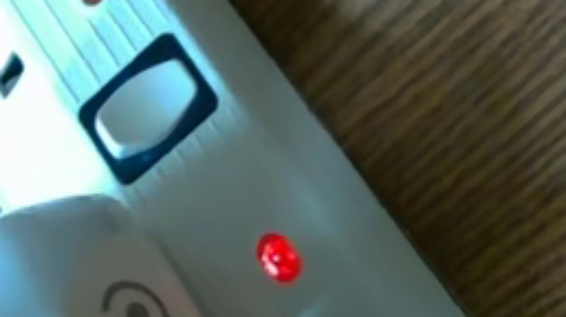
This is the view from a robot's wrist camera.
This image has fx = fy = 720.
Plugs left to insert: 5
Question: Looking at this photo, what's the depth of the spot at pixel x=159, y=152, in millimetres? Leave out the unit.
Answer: 108

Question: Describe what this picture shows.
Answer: A close-up of a pale grey device with a dark-framed switch and a bright red spot, lying on a brown wood-grain surface.

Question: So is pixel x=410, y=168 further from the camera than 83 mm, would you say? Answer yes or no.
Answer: Yes.

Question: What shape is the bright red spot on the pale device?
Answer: A small oval

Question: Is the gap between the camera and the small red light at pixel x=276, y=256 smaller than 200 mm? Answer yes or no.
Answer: Yes.

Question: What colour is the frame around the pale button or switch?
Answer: The frame is dark, close to black or navy blue.

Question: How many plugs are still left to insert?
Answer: 5 plugs

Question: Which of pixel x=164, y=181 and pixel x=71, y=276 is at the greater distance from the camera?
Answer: pixel x=164, y=181

